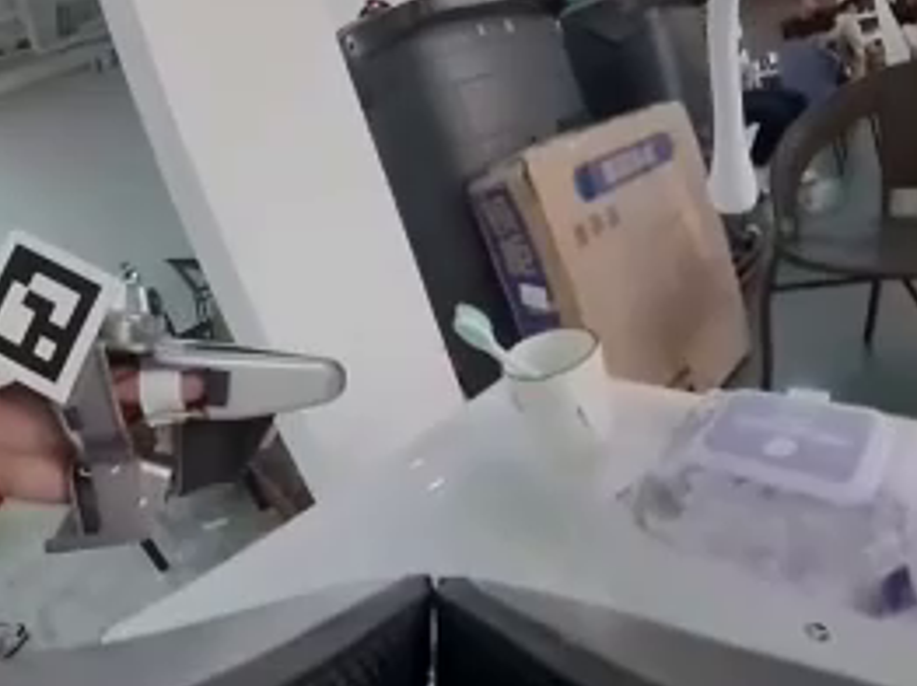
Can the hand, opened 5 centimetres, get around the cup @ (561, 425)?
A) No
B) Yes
A
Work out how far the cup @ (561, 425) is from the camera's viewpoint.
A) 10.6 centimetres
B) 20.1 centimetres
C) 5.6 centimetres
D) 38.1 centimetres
D
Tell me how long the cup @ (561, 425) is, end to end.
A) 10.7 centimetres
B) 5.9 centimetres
A
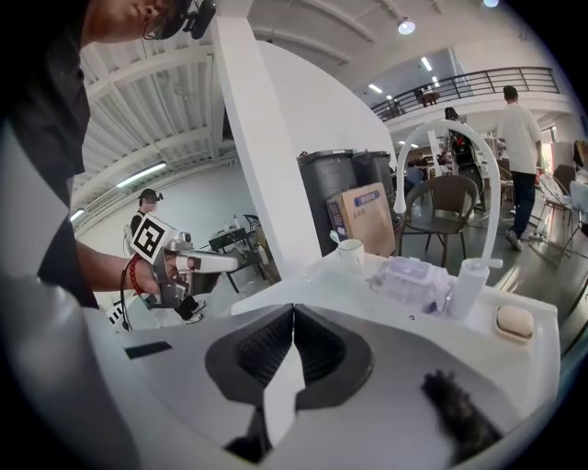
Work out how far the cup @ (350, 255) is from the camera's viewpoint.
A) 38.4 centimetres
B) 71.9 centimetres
A
